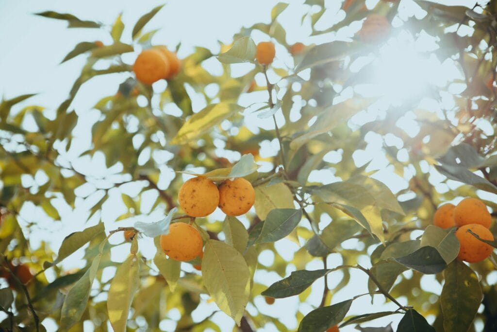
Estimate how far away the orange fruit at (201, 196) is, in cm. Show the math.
Edge pixels: (178, 196), (219, 196)
True size ≈ 5.2 cm
Size in pixels = 219 - 178 = 41 px
Focal length ≈ 1250 px
Distance = focal length · true size / size in pixels = 1250 · 5.2 / 41 = 158.5 cm
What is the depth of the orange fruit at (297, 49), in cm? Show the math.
Edge pixels: (290, 52), (304, 44)
True size ≈ 2.9 cm
Size in pixels = √((304 - 290)² + (52 - 44)²) = 16 px
Distance = focal length · true size / size in pixels = 1250 · 2.9 / 16 = 226.6 cm
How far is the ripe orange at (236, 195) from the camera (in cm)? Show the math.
Edge pixels: (236, 178), (236, 216)
True size ≈ 4.8 cm
Size in pixels = 216 - 178 = 38 px
Distance = focal length · true size / size in pixels = 1250 · 4.8 / 38 = 157.9 cm
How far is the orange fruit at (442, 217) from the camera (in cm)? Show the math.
Edge pixels: (444, 203), (444, 229)
True size ≈ 3.5 cm
Size in pixels = 229 - 203 = 26 px
Distance = focal length · true size / size in pixels = 1250 · 3.5 / 26 = 168.3 cm
